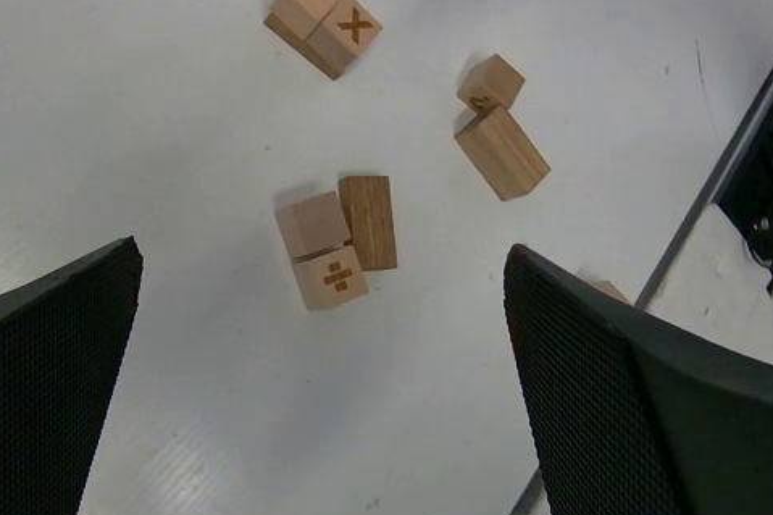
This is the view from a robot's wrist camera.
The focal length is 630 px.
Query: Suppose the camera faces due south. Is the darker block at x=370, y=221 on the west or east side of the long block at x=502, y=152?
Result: east
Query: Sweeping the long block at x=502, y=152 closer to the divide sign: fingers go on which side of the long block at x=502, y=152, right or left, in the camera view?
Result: right
